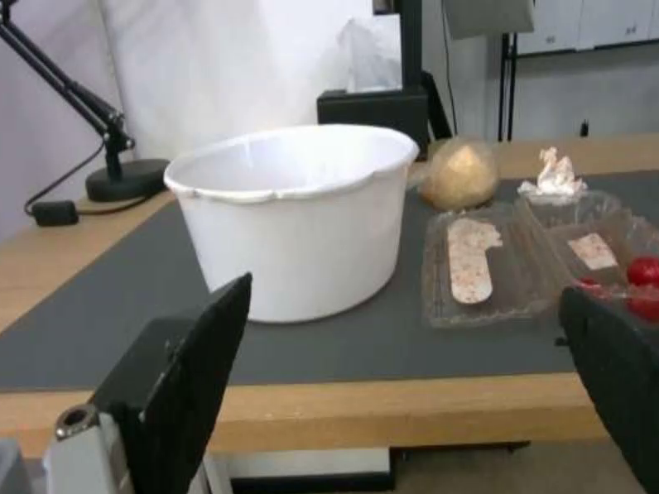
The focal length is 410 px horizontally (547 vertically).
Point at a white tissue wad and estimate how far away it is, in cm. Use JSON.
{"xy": [369, 40], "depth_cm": 73.2}
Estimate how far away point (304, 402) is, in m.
0.271
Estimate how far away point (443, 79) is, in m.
2.960
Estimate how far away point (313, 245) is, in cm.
30.6
